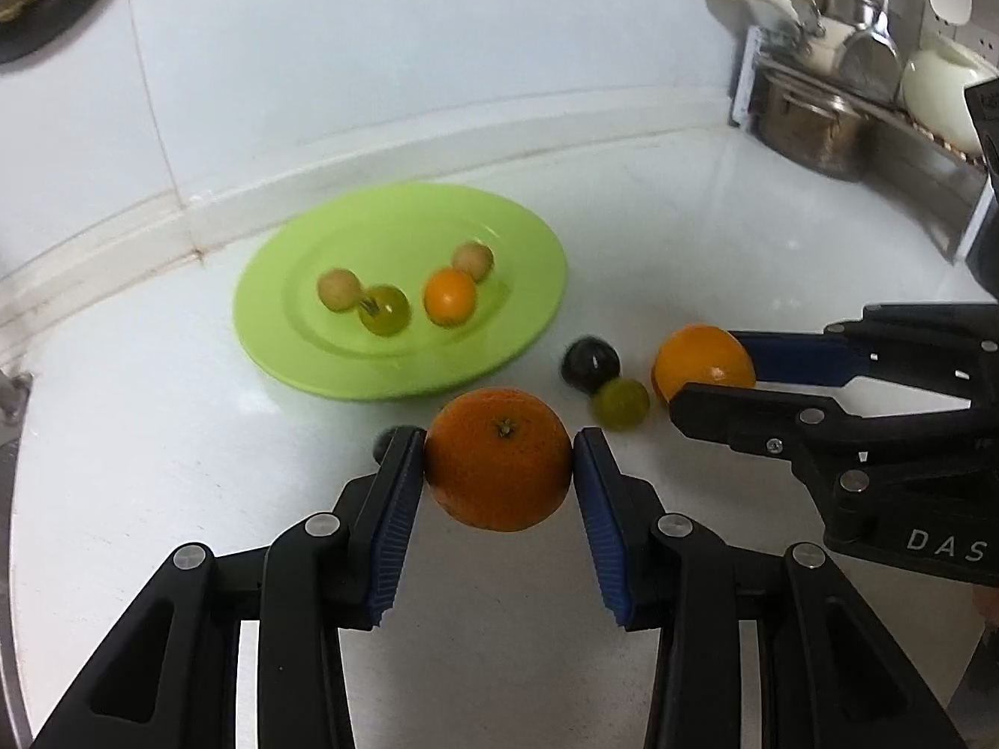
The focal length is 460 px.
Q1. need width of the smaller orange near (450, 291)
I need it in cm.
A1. approximately 2.9 cm

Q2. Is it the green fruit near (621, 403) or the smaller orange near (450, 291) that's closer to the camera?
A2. the green fruit

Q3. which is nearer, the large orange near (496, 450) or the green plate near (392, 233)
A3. the large orange

